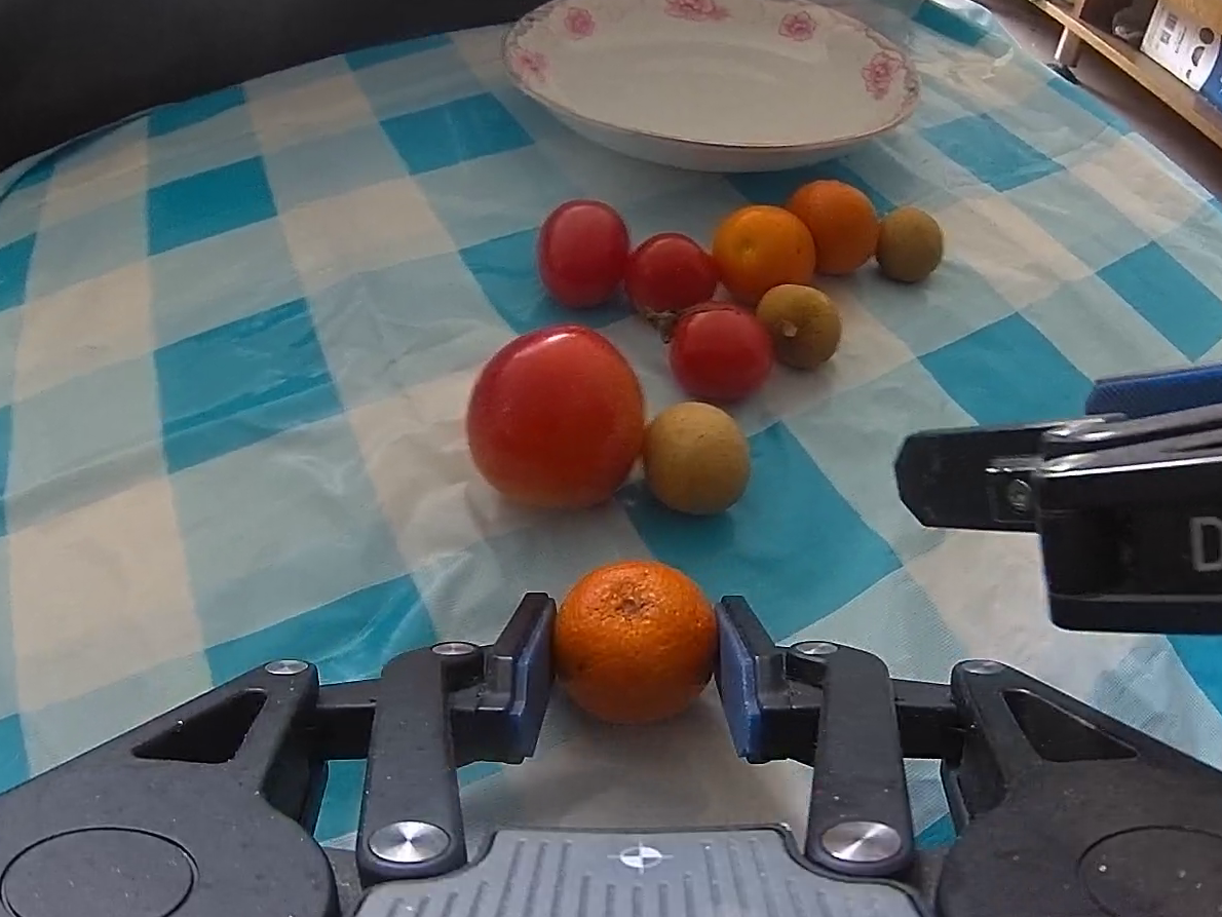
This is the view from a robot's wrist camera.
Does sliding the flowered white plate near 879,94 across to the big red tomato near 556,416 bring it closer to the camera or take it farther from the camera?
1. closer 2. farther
1
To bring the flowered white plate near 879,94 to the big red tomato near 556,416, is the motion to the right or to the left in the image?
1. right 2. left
2
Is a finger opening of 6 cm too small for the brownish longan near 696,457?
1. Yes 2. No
2
